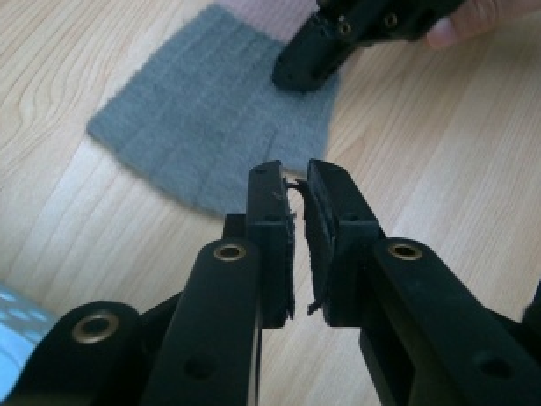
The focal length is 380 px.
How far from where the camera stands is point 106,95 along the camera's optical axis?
0.657 feet

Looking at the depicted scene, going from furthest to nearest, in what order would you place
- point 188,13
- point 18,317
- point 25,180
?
point 188,13, point 25,180, point 18,317

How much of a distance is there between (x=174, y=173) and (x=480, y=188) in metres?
0.167

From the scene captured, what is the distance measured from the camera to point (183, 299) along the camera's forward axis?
0.210 ft

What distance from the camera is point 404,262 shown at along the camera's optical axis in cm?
7.2

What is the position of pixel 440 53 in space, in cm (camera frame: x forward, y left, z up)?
(23.5, -10.5, 9.3)

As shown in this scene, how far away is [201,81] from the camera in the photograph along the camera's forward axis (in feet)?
0.674

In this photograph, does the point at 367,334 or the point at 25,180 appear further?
the point at 25,180

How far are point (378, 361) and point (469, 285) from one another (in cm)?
14.9

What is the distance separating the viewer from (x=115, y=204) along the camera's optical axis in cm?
18.5

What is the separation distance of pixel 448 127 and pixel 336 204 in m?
0.165

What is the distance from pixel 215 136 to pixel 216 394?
16.4 cm

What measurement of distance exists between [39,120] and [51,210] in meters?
0.049

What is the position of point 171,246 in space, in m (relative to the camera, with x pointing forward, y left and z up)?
(0.183, 0.048, -0.021)

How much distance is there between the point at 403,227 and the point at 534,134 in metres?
0.107

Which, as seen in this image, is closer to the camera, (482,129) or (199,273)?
(199,273)

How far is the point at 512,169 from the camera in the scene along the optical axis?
0.219m

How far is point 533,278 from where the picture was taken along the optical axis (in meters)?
0.202

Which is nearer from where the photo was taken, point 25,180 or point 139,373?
point 139,373

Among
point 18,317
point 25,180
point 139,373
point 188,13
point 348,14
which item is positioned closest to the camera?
point 139,373

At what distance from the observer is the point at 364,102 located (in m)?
0.219

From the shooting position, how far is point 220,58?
0.211 metres

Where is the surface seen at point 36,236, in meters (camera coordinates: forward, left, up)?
(0.176, 0.110, -0.016)
